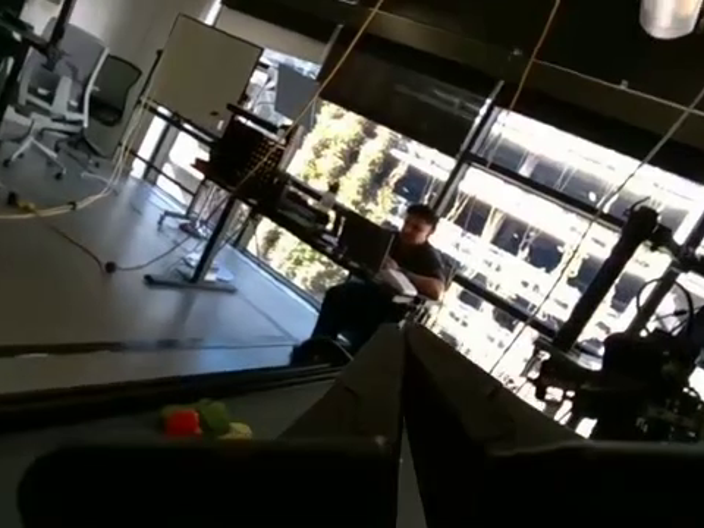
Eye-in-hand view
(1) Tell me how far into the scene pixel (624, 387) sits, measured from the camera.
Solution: Roughly 1.8 feet from the viewpoint.
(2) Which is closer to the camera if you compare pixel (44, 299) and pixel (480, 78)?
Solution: Pixel (44, 299) is closer to the camera.
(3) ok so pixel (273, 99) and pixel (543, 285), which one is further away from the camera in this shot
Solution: My answer is pixel (273, 99).
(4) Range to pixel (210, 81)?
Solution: Close to 11.2 feet.
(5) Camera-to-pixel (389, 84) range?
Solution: Pixel (389, 84) sits about 11.2 feet away.
